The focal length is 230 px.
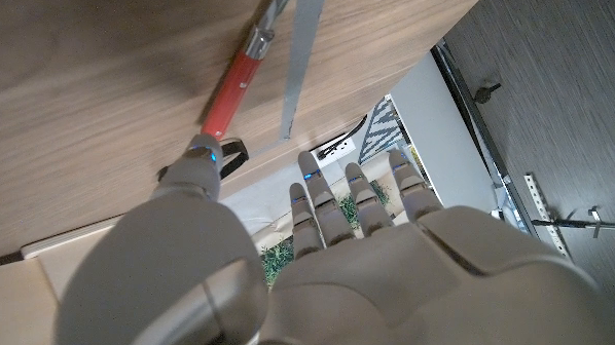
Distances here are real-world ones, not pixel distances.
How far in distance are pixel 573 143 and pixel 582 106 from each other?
0.184 meters

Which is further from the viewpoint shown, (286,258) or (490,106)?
(490,106)

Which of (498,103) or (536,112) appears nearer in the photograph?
(536,112)

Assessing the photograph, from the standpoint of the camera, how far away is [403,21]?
0.213m

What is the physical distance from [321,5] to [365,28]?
66 mm

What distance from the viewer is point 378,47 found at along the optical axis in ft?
0.780

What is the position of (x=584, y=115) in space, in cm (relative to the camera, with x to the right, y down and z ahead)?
(135.9, -25.6, 110.3)

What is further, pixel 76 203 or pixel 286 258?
pixel 286 258

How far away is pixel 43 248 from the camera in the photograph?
0.250 meters

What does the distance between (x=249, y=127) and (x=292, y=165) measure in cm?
40.0

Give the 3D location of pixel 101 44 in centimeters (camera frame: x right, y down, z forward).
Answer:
(-8.5, -4.9, 9.8)

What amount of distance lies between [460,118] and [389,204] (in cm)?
130.4

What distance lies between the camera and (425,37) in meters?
0.277

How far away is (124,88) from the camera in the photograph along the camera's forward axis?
12.5 centimetres

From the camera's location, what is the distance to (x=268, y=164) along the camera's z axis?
0.496 m

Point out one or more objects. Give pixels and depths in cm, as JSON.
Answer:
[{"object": "red handle", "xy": [236, 83], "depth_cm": 14.7}]

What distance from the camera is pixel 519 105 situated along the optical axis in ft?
4.304

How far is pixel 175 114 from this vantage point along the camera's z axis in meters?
0.167
